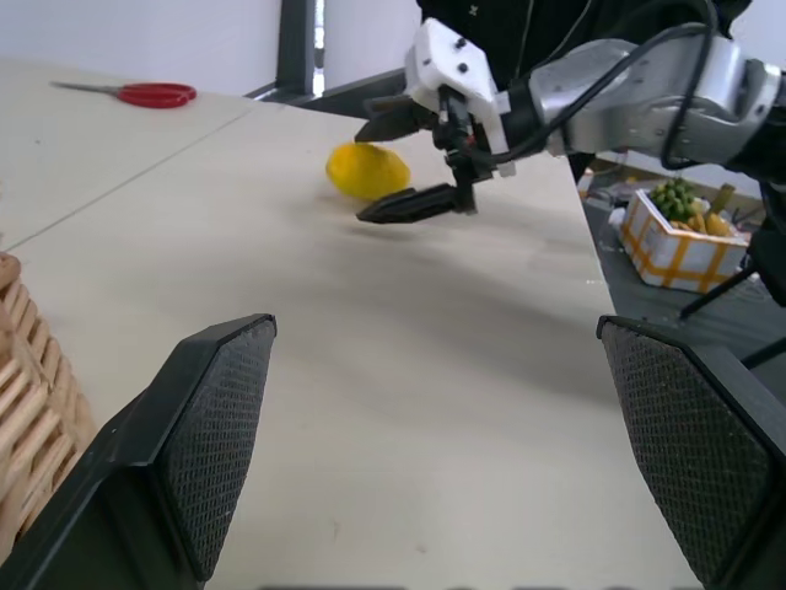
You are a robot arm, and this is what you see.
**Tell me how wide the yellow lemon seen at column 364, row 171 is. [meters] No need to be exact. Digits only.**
0.04

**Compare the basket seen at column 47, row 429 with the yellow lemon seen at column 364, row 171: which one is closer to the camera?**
basket

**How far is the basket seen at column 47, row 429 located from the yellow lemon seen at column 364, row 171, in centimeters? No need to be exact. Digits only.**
29

